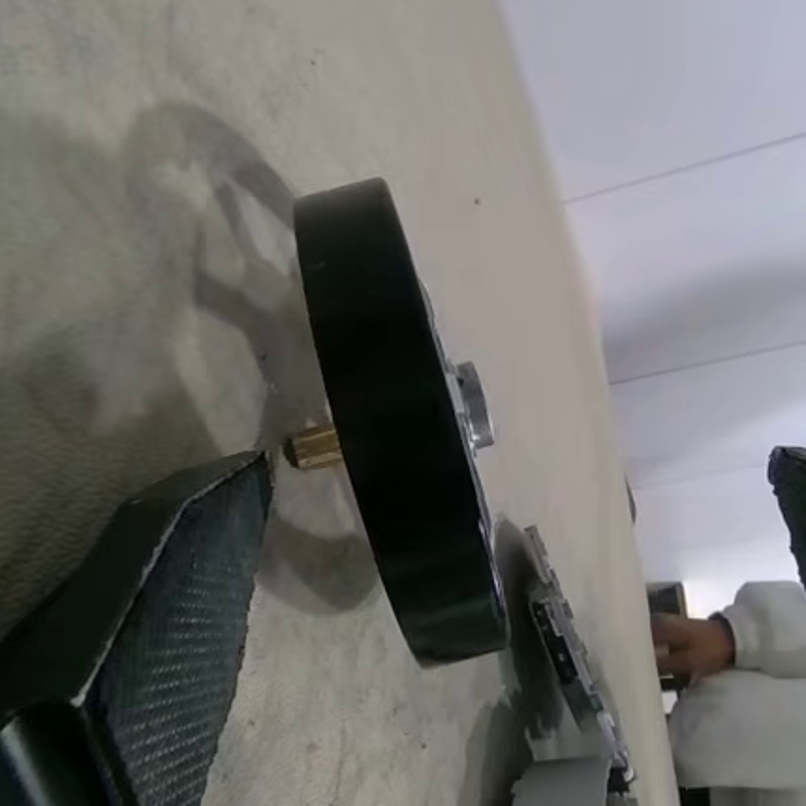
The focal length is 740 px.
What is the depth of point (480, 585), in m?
0.105
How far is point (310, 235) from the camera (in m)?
0.105
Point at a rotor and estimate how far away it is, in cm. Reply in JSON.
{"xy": [401, 502], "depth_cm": 9.8}
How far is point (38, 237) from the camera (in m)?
0.083
